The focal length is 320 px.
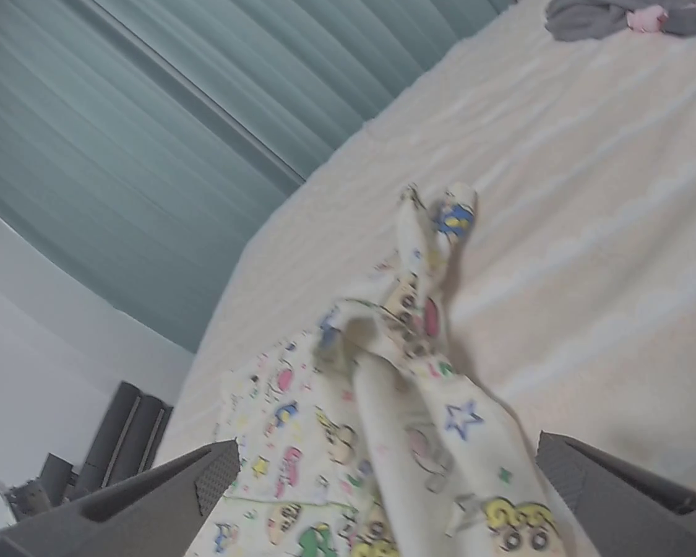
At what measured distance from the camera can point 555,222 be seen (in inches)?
8.34

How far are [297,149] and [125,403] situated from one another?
191.3 cm

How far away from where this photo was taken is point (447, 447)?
16.7 centimetres

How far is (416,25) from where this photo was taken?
1.100 metres

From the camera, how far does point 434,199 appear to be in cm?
38.4

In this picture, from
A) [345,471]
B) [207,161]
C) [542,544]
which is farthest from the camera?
[207,161]

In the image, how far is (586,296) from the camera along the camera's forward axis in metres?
0.163

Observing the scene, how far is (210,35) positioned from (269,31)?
26.5 cm

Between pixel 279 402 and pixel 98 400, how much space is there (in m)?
2.389

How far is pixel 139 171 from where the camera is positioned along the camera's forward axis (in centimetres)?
150.9

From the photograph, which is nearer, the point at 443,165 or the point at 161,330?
the point at 443,165

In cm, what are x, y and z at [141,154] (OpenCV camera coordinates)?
(-107.3, -63.5, 145.1)

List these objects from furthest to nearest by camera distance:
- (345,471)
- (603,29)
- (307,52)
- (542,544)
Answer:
(307,52), (603,29), (345,471), (542,544)

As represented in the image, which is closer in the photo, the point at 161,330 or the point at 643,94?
the point at 643,94

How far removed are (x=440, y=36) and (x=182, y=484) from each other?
1.559 m

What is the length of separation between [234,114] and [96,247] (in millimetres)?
1298

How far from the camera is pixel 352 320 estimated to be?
0.595ft

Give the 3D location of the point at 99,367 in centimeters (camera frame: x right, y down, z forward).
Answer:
(-167.3, 58.0, 180.8)

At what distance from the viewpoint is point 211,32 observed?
1130 mm

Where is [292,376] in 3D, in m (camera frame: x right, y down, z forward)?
(-0.070, 0.121, 0.386)

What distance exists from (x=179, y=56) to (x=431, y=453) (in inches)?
66.81

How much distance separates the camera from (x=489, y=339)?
0.668 ft

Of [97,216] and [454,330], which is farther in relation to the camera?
[97,216]
